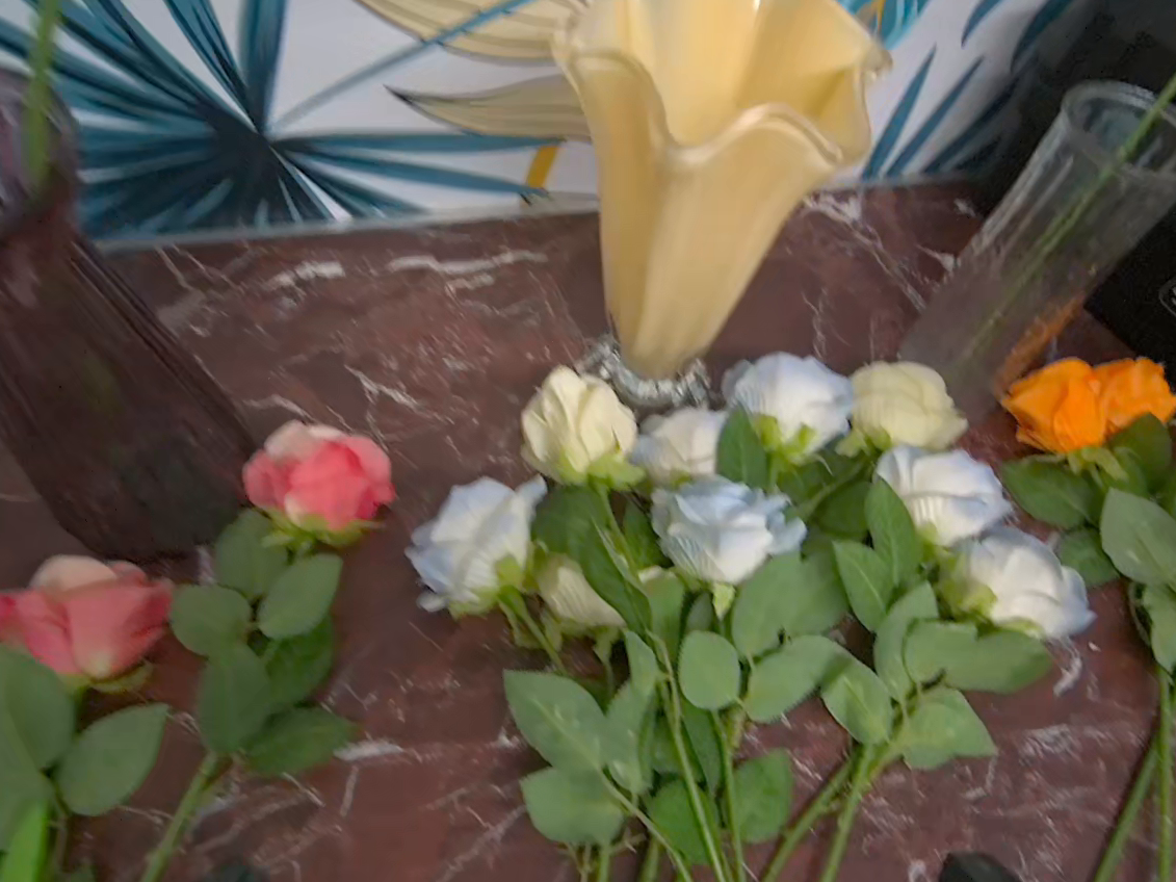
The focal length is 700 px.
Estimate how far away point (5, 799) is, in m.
0.309
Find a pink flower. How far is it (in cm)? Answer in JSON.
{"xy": [86, 618], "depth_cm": 33.2}
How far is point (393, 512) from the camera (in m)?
0.432
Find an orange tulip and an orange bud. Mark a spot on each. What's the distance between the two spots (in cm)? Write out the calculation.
Orange tulip: at (1056, 397), depth ≈ 47.6 cm
Orange bud: at (1133, 384), depth ≈ 49.6 cm
Gap across the image ≈ 6.9 cm
Depth gap = 49.6 - 47.6 = 2.0 cm
Distance = √(gap across the image² + depth gap²) = √(6.9² + 2.0²) = 7.2 cm
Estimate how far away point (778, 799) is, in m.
0.376
